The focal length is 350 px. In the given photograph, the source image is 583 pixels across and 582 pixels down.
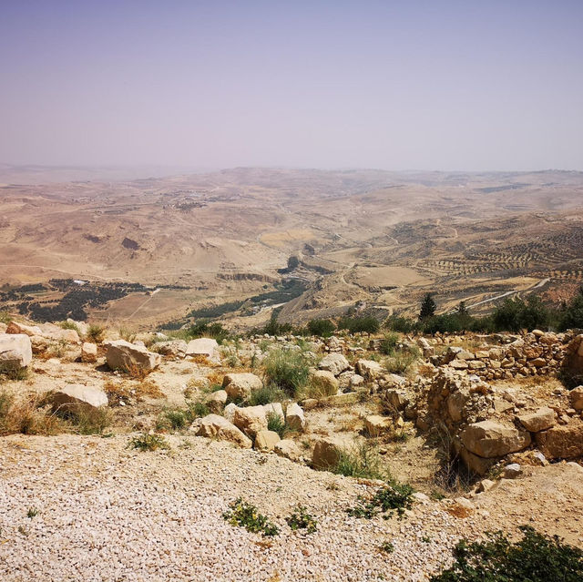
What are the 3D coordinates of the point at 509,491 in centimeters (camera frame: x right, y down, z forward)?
(258, 237, 415)

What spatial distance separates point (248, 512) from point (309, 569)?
2.89 feet

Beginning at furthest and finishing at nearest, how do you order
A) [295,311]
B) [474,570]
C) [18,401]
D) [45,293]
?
[45,293], [295,311], [18,401], [474,570]

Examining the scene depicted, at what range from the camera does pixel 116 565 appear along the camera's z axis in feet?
10.3

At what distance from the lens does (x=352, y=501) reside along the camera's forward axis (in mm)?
4031

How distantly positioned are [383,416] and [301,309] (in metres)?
49.0

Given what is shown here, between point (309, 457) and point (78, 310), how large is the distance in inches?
2607

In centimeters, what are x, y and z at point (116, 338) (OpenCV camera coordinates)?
(-523, 141, 1046)

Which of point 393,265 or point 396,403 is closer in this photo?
point 396,403

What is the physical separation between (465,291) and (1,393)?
49.1 m

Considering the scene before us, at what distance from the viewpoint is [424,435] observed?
6211 mm

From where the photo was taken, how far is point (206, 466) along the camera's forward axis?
442 centimetres

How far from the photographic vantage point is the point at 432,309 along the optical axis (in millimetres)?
27891

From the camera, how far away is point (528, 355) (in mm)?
7457

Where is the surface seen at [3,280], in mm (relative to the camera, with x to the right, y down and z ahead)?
(-60766, -2304, 73938)

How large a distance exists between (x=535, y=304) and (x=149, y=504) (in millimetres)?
16296

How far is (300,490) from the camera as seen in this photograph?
4.20 meters

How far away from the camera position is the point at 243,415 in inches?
229

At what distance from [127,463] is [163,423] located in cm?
164

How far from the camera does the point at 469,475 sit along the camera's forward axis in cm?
507

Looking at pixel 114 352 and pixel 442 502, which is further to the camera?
pixel 114 352

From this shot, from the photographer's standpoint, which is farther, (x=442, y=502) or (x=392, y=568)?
(x=442, y=502)

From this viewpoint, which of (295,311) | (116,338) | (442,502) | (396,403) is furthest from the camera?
(295,311)
